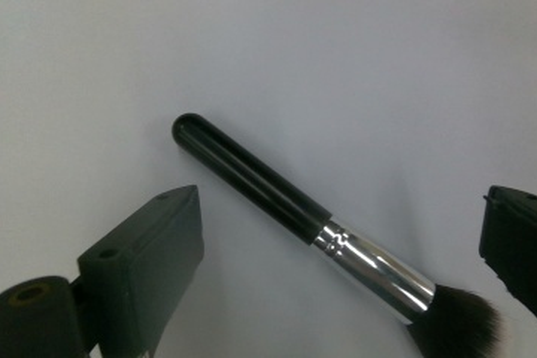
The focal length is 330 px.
From the lens, the silver ferrule is about 5.1 inches away.
From the lens, the makeup brush is about 4.9 inches away.
Measured across, the silver ferrule comes to 0.7 inches.
Measured along its longest side, the silver ferrule is about 2.0 inches.
In the real scene, the silver ferrule at pixel x=402, y=288 and the makeup brush at pixel x=451, y=318 are separated by 0.8 inches, point to point.
